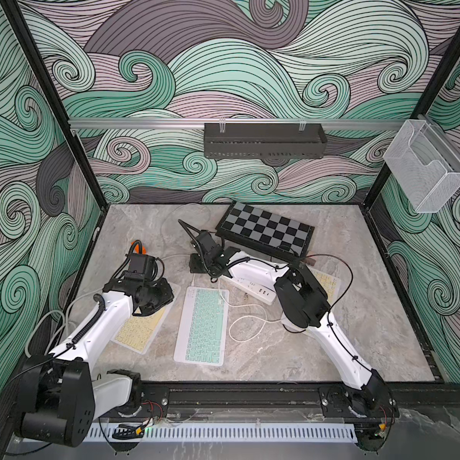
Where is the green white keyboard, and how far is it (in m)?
(201, 339), 0.855 m
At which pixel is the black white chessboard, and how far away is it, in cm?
(242, 222), 112.1 cm
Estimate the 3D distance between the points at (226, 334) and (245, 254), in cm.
28.9
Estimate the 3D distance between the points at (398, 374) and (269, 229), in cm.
60.5
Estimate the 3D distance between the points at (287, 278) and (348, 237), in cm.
60.2
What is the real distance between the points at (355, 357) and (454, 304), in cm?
42.7
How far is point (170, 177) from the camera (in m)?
1.187
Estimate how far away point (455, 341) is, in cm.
81.9
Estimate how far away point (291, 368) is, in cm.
81.1
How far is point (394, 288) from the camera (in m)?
0.988
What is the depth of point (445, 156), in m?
0.815
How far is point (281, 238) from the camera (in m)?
1.067
